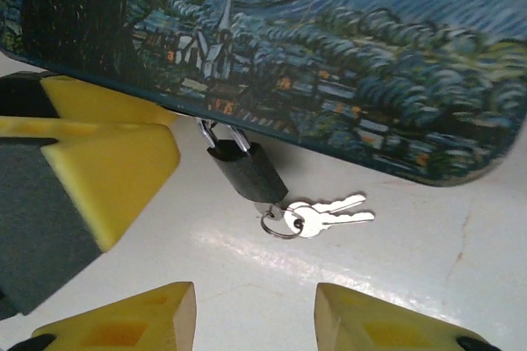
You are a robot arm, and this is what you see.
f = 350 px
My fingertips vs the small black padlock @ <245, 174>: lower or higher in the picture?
Lower.
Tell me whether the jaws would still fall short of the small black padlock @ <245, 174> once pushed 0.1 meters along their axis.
No.
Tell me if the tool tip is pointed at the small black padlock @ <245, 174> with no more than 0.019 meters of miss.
Yes.
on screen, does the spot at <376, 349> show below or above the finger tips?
Below.
